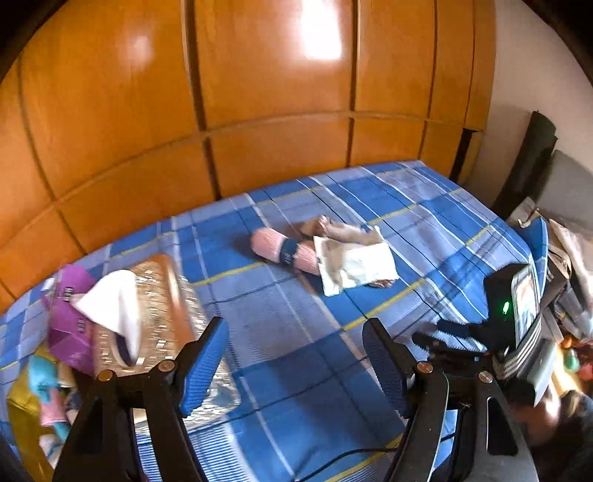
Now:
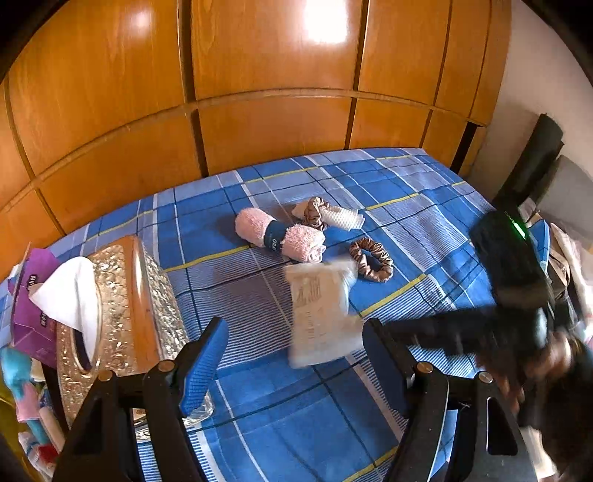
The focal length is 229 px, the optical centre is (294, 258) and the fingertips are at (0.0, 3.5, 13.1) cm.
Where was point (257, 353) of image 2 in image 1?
[278, 352]
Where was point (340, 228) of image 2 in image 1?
[344, 242]
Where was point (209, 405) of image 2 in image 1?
[235, 399]
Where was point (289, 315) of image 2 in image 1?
[303, 320]
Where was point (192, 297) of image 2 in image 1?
[217, 307]
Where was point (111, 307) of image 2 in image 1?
[151, 312]
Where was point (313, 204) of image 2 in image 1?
[319, 222]
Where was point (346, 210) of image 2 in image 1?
[349, 226]
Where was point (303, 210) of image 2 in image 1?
[311, 227]
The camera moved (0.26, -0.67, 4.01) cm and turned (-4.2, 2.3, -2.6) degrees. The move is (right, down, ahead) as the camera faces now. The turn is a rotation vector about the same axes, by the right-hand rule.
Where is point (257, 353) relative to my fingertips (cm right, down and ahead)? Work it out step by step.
Same point in image 1: (278, 352)
Lens distortion: small
With the camera's turn undone = (278, 352) rotated by (4.2, -2.3, 2.6) degrees = (265, 332)
Parallax in y = 332 - 353 = -21 px
Pixels from centre = 332 - 258 = 74 px
Depth = (focal length * move down - pixels from centre * move ahead) / parallax = (229 * (-0.67) - 74 * 4.01) / (-21) = (-153.43 - 296.74) / (-21) = -450.17 / (-21) = 21.4 cm
Right of the camera ≈ -3.7 cm
Down from the camera ≈ 9.5 cm
From the fingertips = (right, down, depth) - fingertips = (-3.7, 9.5, 21.4) - (0.0, 3.5, 13.1) = (-3.7, 6.0, 8.3) cm
Is that point where the fingertips would close? no
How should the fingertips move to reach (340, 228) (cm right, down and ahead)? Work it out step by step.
Same point in image 1: (344, 242)
Lens distortion: small
With the camera's turn undone = (344, 242) rotated by (4.2, -2.3, 2.6) degrees = (336, 227)
Parallax in x = 336 - 340 = -4 px, too small to triangulate
Depth ≈ 32.0 cm
Right of the camera ≈ 6.4 cm
Down from the camera ≈ -4.4 cm
From the fingertips = (right, down, depth) - fingertips = (6.4, -4.4, 32.0) - (0.0, 3.5, 13.1) = (6.4, -7.9, 18.9) cm
Is that point where the fingertips would close? no
